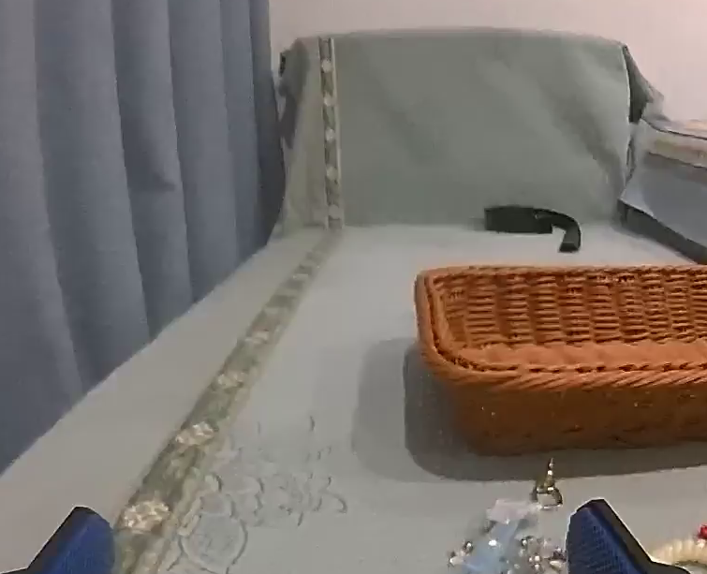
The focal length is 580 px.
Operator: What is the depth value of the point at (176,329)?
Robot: 0.591 meters
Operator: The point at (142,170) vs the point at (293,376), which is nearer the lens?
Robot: The point at (293,376)
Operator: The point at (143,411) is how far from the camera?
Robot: 0.392 meters
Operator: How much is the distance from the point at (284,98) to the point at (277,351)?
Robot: 0.958 meters
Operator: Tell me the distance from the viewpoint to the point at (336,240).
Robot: 1.021 meters
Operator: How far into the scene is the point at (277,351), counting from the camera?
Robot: 0.467 meters
